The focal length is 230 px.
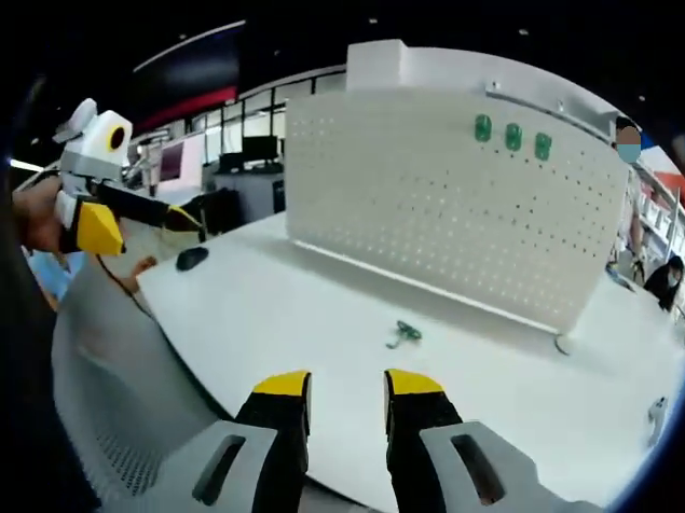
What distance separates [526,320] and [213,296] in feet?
1.988

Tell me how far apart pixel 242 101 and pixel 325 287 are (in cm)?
579.8

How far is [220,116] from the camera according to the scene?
4.689 meters

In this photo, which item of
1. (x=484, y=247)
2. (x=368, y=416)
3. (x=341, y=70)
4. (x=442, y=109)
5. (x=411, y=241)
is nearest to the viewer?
(x=368, y=416)

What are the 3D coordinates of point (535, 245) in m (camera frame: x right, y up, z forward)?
(0.319, 0.023, 0.280)

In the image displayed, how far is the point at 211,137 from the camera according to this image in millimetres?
4462

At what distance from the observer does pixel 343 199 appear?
464 millimetres

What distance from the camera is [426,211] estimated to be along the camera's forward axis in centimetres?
37.8

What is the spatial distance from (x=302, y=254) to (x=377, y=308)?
244mm

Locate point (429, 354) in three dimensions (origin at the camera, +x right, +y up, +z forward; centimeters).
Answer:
(12.3, -13.8, 28.6)

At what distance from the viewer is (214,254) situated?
0.530 meters

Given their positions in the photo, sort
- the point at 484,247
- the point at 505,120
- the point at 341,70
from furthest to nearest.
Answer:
the point at 341,70 > the point at 484,247 > the point at 505,120

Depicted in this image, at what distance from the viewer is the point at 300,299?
1.293 ft

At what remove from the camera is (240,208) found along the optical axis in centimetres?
260.0

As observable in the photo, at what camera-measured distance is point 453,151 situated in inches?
12.19

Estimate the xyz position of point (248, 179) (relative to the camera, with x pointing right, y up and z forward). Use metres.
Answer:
(-1.081, 0.895, 2.381)

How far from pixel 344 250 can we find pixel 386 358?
11.06 inches

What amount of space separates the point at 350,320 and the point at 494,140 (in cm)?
37.0

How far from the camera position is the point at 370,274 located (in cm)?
47.5

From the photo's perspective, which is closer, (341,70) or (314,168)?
(314,168)

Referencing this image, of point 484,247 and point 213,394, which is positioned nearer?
point 213,394

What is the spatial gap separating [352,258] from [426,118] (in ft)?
1.077

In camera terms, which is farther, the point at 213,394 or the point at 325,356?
the point at 325,356
